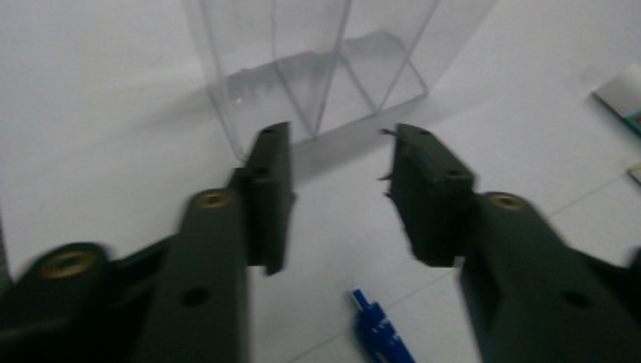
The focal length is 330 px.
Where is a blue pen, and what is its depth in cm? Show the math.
Position in the image: (380, 339)
Edge pixels: (360, 340), (390, 322)
Size in pixels = sqrt((390 - 360)^2 + (340 - 322)^2) = 35 px
Physical size: about 1.5 cm
Distance = focal length * physical size / size in pixels = 330 * 1.5 / 35 = 14.1 cm
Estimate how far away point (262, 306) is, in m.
0.147
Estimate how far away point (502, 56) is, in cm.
22.6
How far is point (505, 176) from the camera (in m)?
0.190
